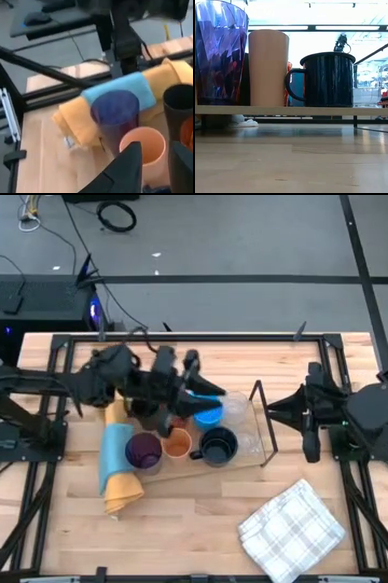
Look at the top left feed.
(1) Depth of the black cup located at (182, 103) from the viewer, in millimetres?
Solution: 491 mm
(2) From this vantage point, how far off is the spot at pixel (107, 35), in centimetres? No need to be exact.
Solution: 119 cm
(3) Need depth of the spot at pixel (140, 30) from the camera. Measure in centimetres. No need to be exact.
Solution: 276 cm
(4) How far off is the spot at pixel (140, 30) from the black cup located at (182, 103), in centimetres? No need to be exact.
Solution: 242 cm
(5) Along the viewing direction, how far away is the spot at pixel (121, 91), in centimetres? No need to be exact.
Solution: 47 cm
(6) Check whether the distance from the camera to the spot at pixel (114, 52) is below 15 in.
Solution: no
